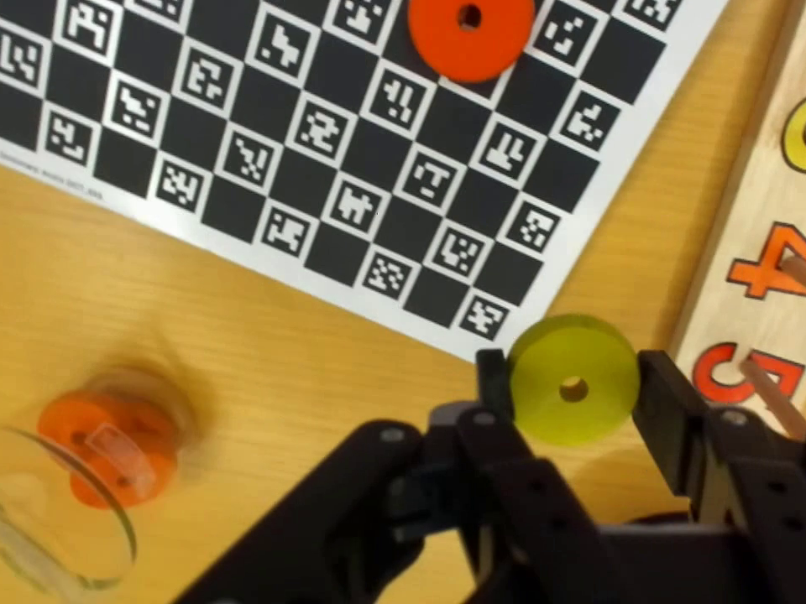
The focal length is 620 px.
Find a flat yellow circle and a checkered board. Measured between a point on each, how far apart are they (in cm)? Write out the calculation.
Flat yellow circle: at (573, 356), depth ~ 15.9 cm
Checkered board: at (309, 152), depth ~ 21.2 cm
Gap across the image ~ 10.5 cm
Depth gap = 21.2 - 15.9 = 5.3 cm
Distance = sqrt(gap across the image**2 + depth gap**2) = sqrt(10.5**2 + 5.3**2) = 11.8 cm
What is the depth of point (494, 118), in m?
0.203
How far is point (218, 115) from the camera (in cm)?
20.8
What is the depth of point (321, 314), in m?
0.244
